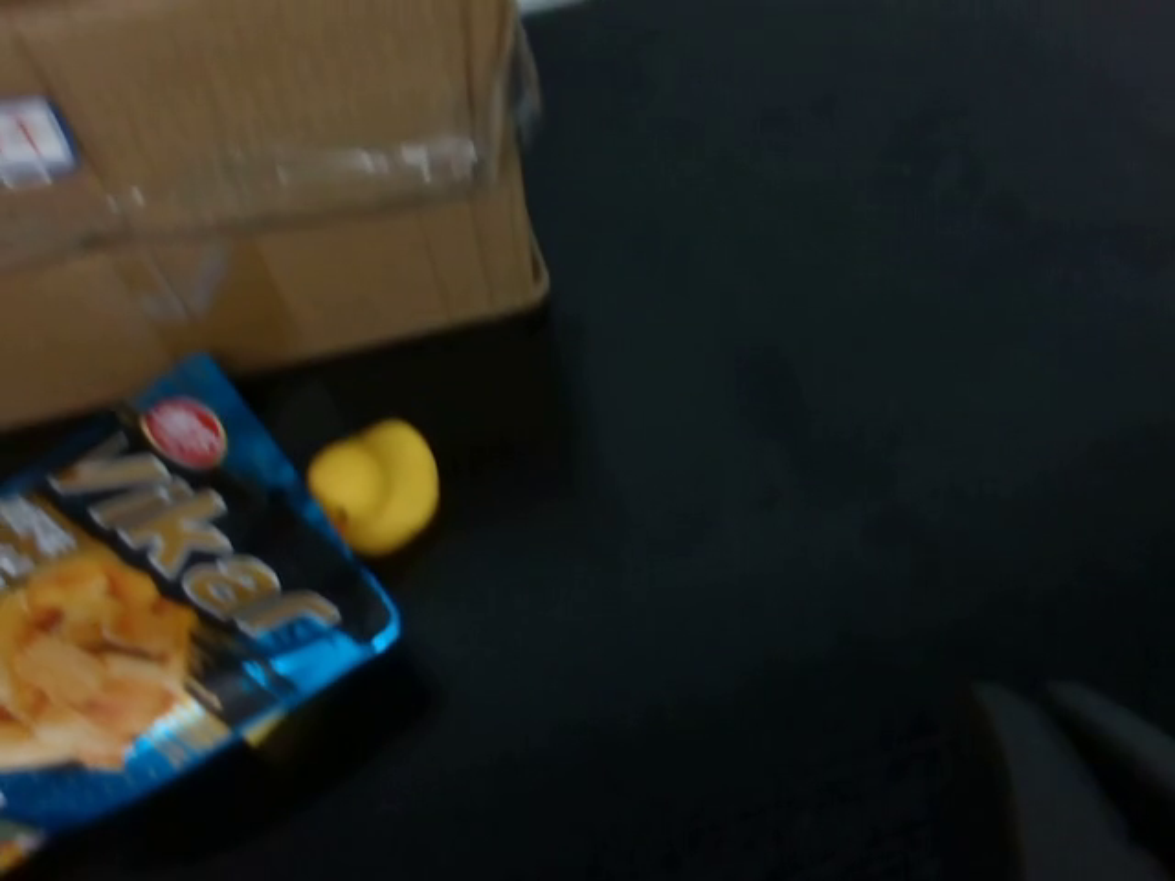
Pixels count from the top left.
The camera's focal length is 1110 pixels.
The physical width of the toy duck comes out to 46mm.
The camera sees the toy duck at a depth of 407mm.
